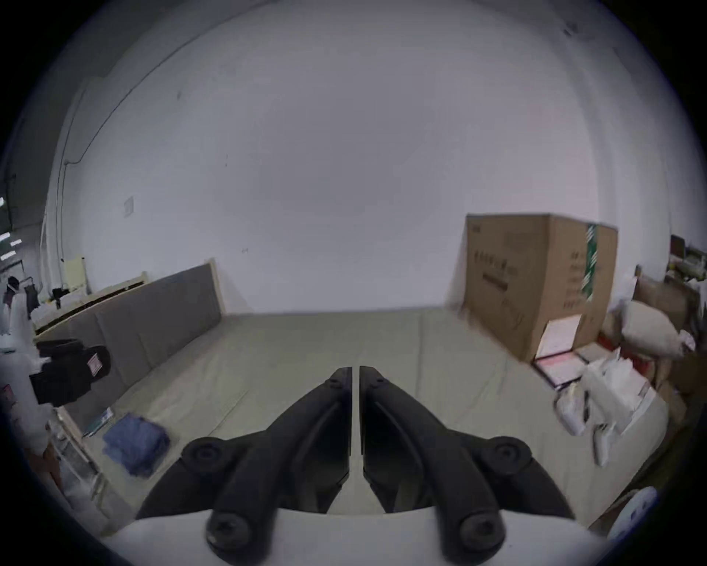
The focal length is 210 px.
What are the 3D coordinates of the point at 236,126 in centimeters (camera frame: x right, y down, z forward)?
(-71.1, -95.2, 90.9)

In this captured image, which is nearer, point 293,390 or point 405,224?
point 293,390

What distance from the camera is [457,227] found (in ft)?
3.306

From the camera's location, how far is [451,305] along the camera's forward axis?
109.9 centimetres

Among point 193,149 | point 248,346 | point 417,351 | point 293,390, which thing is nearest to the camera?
point 293,390

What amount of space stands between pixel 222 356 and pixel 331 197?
91.5cm

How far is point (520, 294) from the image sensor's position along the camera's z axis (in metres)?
0.586

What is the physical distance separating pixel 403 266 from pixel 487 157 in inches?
31.53

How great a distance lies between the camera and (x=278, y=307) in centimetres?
119.9

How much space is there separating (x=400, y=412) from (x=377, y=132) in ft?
3.851

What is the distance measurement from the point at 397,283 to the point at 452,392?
689mm

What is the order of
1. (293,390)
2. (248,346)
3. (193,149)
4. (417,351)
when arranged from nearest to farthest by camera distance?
(293,390) → (417,351) → (248,346) → (193,149)

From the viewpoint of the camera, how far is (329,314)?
1.127m

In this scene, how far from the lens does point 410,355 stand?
0.700 m

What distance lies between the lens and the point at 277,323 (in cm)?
105.2

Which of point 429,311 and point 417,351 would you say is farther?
point 429,311

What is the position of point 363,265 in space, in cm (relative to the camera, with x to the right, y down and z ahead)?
(5.4, -9.3, 110.0)

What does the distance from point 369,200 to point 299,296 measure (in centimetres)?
65.3

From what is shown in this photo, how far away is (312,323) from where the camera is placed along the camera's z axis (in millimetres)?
1026

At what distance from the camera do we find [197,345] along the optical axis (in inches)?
32.41

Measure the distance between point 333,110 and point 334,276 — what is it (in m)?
0.922

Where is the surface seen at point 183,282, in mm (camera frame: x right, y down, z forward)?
(-901, -8, 871)

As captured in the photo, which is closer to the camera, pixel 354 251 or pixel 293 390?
pixel 293 390
